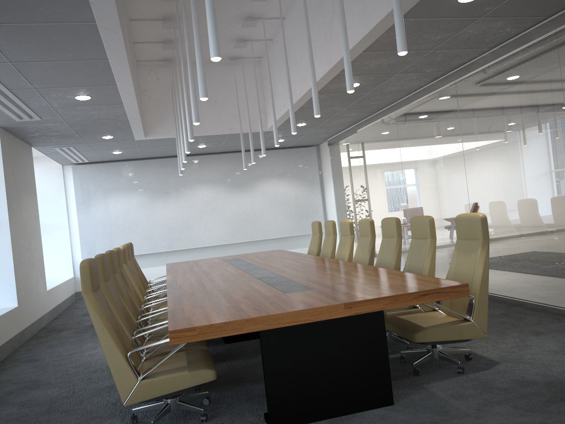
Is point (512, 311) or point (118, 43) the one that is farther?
point (512, 311)

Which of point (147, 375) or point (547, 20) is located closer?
point (147, 375)

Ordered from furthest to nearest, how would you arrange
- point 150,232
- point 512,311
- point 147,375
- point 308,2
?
point 150,232, point 308,2, point 512,311, point 147,375

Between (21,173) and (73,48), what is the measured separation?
474cm

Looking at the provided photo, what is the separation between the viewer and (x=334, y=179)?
1321 centimetres

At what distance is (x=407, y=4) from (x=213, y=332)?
11.8 feet

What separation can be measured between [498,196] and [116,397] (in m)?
5.48

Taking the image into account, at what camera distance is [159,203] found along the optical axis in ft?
42.8

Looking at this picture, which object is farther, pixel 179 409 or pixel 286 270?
pixel 286 270

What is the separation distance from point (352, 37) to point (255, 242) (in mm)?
8663

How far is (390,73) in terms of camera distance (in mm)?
7252

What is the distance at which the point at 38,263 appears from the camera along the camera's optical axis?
367 inches

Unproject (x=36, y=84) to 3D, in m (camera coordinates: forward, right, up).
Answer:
(5.99, -3.02, 1.56)

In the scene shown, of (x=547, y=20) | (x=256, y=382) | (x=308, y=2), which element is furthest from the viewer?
(x=308, y=2)

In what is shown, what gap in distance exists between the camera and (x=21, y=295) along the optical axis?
319 inches

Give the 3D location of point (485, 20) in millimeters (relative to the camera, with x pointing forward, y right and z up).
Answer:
(5486, 2280, 2144)

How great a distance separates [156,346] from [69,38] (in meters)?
3.04

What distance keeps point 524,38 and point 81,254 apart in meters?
10.9

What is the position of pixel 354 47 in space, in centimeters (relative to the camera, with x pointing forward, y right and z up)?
(588, 87, 197)

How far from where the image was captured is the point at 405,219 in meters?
9.56

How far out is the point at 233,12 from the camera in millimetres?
8071

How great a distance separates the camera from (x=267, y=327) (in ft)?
11.3

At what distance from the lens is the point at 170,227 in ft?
42.9
